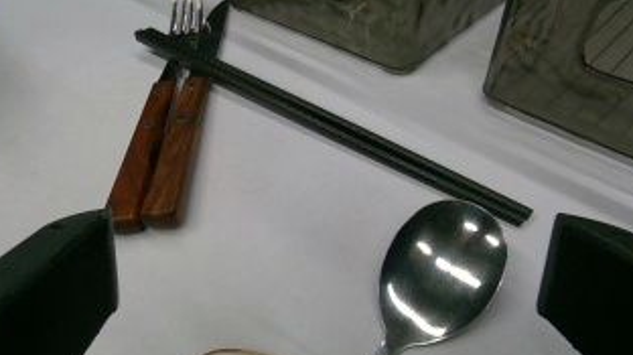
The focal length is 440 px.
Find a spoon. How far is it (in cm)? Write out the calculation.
Pixel: (435, 276)
Opposite edges: (437, 341), (448, 199)
Size in the image = sqrt((448 - 437)^2 + (341 - 199)^2) = 142 px
True size: about 4.6 cm
Distance = focal length * true size / size in the image = 440 * 4.6 / 142 = 14.3 cm
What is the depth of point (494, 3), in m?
0.26
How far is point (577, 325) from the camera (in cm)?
8.0
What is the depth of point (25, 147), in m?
0.23
